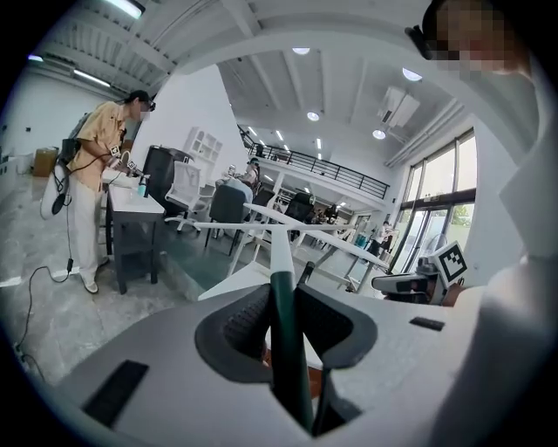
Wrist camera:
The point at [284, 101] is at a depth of 17.2 feet.
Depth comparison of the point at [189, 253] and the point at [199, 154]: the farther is the point at [199, 154].
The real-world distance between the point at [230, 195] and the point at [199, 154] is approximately 8.6 feet.
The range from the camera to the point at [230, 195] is 4.2 feet.
